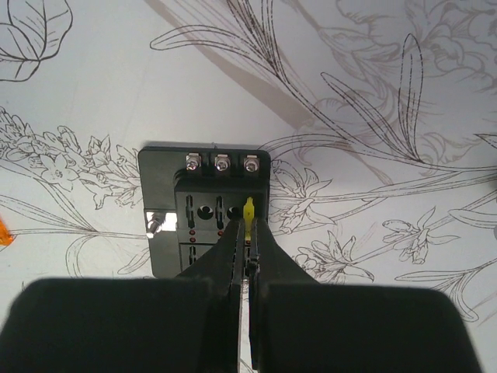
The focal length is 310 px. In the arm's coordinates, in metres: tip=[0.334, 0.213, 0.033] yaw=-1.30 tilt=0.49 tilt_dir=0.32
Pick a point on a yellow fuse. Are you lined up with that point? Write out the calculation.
Yellow fuse: pixel (249, 210)
Going straight down, the gripper lands at: (240, 215)
Error right in the image ~ 0.004 m
Error up in the image ~ 0.005 m
Image right, in the arm's axes = (cos(yaw), sin(yaw)) = (cos(-1.30), sin(-1.30)) = (0.267, -0.964)
Image up, in the arm's axes = (-sin(yaw), cos(yaw)) = (0.964, 0.267)
Move = error right * image right + error up * image up = 0.004 * (0.267, -0.964) + 0.005 * (0.964, 0.267) = (0.006, -0.003) m
Target = tip + move = (0.334, 0.213) + (0.006, -0.003) = (0.340, 0.210) m
Length of the move = sqrt(0.006**2 + (-0.003)**2) = 0.007 m
Lined up (within 0.02 m)? 0.007 < 0.02, so yes
